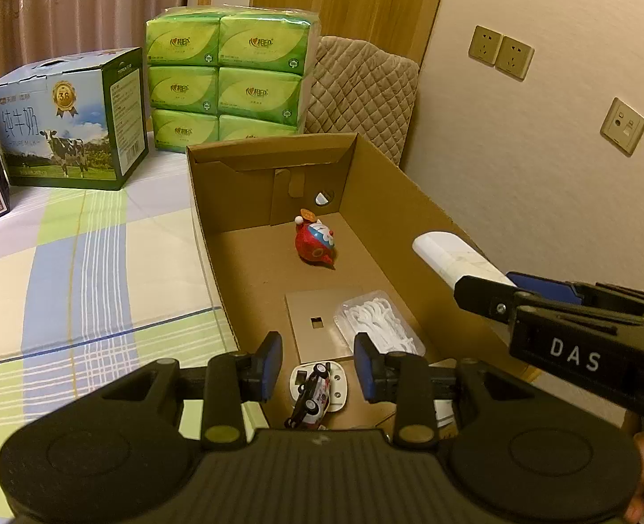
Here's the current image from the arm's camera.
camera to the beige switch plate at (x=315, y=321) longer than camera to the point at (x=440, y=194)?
no
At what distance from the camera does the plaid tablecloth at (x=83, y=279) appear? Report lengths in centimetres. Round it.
32
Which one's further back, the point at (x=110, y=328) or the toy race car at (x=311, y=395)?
point at (x=110, y=328)
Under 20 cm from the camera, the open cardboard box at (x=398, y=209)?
no
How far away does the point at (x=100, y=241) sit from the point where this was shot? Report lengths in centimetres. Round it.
36
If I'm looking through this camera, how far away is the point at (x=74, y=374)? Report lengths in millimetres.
244
